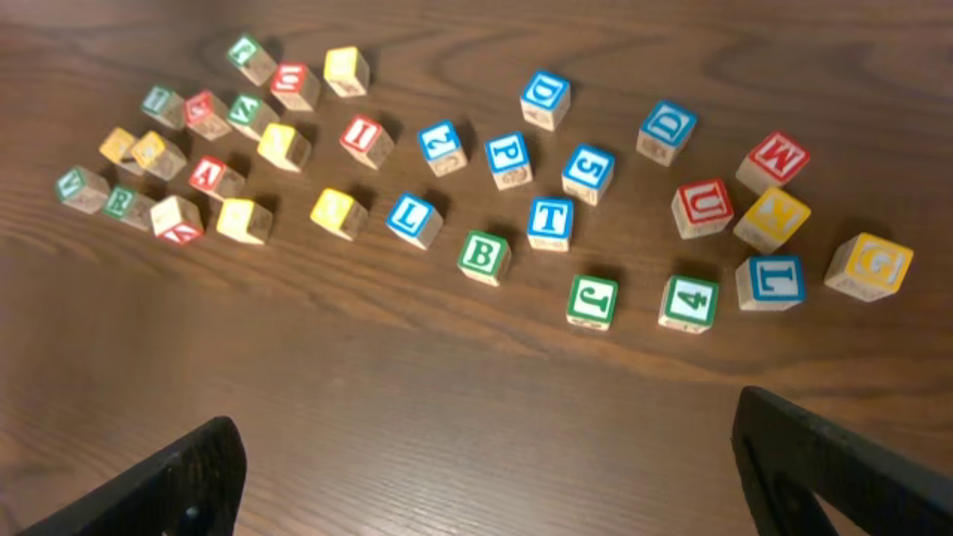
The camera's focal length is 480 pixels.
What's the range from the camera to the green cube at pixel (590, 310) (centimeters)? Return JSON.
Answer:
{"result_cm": 33.0}
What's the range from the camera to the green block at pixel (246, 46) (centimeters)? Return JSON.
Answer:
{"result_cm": 47.0}
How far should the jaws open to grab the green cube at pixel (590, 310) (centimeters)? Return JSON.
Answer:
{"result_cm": 3.1}
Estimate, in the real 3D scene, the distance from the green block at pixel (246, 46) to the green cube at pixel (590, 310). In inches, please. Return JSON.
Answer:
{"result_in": 16.3}
